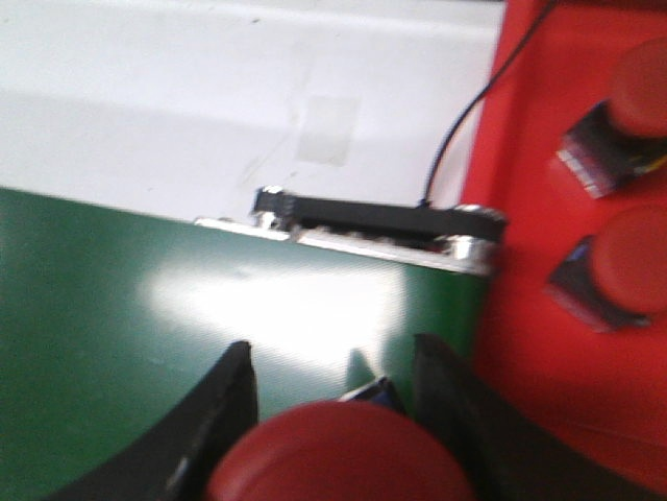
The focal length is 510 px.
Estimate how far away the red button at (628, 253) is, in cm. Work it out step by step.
Actual size ≈ 3.5 cm
Edges: (628, 210), (628, 309)
Size in the image = 309 - 210 = 99 px
Distance from the camera = focal length · actual size / size in the image = 510 · 3.5 / 99 = 18.0 cm
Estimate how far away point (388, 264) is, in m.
0.20
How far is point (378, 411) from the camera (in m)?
0.08
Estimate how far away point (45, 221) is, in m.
0.23
